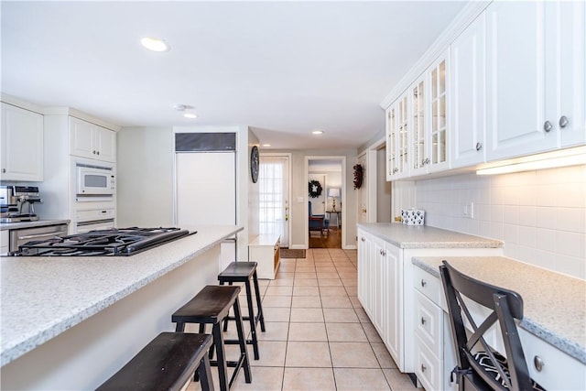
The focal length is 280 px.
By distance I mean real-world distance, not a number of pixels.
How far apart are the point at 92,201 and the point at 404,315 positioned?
3802 millimetres

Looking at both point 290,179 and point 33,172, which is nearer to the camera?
point 33,172

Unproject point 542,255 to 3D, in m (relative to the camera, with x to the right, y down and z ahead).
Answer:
(1.24, 0.30, 1.39)

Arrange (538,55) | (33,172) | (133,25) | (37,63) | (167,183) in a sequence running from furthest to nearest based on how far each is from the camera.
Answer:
(167,183) → (33,172) → (37,63) → (133,25) → (538,55)

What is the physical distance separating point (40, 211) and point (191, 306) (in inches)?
117

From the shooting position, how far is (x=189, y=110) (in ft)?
10.9

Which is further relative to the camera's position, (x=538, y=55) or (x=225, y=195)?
(x=225, y=195)

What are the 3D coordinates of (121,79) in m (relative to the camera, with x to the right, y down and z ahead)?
(-1.48, -1.00, 2.40)

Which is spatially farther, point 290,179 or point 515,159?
point 290,179

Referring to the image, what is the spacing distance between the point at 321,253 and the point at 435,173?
4.03 meters

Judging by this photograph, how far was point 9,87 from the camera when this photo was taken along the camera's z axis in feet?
8.44

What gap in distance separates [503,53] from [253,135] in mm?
3611

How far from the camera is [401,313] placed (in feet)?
5.86

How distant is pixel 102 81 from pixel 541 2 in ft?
9.72

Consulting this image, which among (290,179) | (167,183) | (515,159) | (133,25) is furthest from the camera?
(290,179)

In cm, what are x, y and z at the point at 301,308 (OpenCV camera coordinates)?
(9, 121, 300)

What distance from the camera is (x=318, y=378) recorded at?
1864 millimetres

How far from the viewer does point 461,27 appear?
61.2 inches

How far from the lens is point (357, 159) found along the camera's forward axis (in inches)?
237

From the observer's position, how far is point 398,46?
6.15 ft

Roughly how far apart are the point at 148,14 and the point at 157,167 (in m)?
2.93

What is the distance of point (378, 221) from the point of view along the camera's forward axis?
5.09m

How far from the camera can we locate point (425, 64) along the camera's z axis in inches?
78.8
